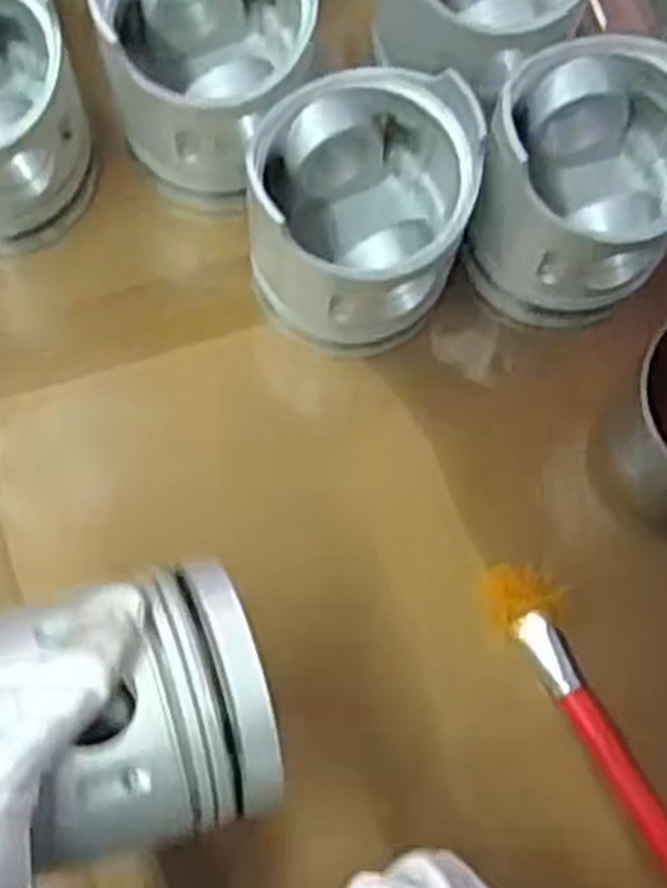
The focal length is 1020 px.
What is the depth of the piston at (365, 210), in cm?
49.5
